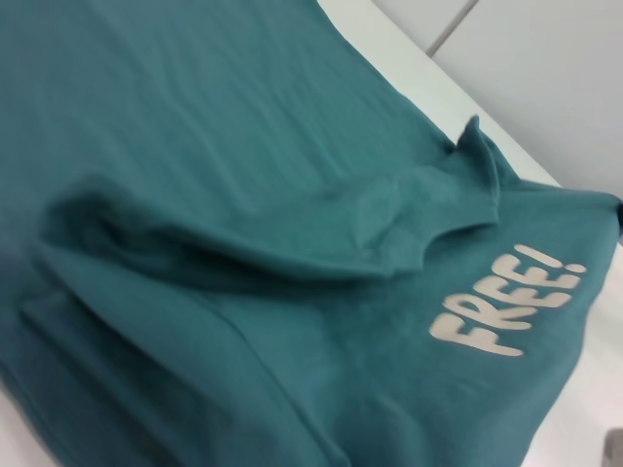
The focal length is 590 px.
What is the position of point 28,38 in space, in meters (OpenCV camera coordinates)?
(-0.150, -0.108, 0.325)

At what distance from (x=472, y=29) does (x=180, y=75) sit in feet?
1.756

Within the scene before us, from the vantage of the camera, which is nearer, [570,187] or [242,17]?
[242,17]

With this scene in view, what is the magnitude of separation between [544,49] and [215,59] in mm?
506

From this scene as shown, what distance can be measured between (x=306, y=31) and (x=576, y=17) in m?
0.368

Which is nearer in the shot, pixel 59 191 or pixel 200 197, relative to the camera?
pixel 59 191

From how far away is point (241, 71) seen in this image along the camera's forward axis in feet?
1.487

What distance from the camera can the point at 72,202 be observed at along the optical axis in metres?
0.264

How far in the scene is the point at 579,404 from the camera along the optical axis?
481 millimetres

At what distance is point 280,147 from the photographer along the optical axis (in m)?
0.413

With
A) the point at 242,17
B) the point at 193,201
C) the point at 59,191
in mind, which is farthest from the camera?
the point at 242,17

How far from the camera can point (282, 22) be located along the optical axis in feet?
1.877

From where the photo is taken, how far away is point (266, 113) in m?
0.433

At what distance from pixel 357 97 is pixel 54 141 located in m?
0.331

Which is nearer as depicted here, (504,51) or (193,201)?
(193,201)

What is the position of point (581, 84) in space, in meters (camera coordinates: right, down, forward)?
(0.350, -0.194, 0.758)

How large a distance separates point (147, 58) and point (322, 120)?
0.501ft

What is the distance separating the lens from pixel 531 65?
30.64 inches

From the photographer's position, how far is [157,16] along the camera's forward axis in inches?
16.95

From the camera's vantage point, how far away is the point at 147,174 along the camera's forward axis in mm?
310

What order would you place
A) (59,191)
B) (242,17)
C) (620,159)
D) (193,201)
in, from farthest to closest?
(620,159) > (242,17) > (193,201) > (59,191)

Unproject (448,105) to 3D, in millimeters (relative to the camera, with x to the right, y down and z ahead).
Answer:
(176, -162, 731)

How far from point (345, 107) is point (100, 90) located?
0.246 m
